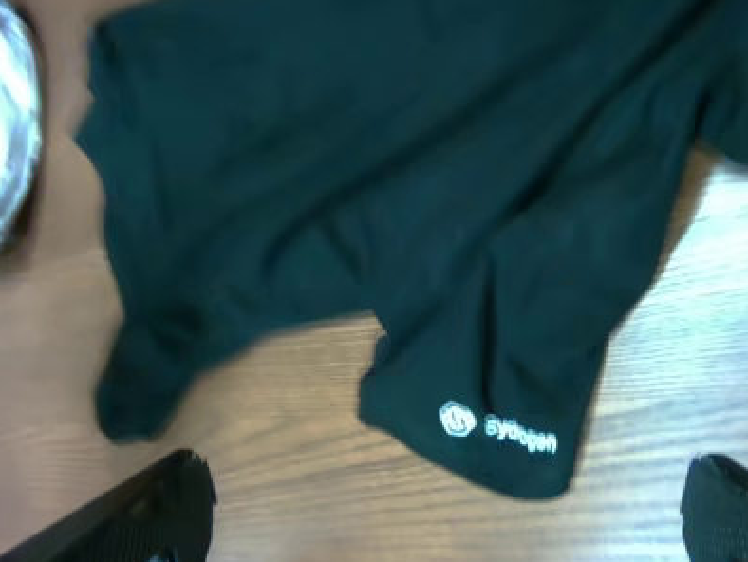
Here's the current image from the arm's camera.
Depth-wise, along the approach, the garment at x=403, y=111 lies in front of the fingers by 0.318 m.
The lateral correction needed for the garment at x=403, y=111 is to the left.
